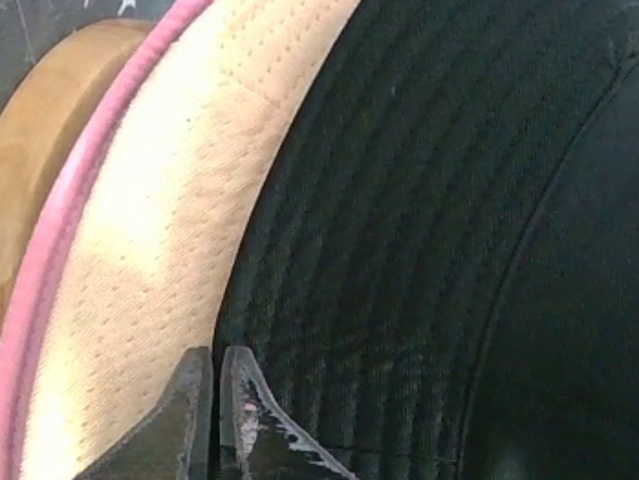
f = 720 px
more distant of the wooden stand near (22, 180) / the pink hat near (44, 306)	the wooden stand
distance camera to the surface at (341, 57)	15.8 cm
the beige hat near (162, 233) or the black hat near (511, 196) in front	the beige hat
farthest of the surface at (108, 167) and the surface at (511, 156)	the surface at (511, 156)
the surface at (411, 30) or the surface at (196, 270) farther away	the surface at (411, 30)
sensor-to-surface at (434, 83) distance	16.7 cm
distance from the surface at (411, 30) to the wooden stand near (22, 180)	10.5 cm
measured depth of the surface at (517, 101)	17.6 cm
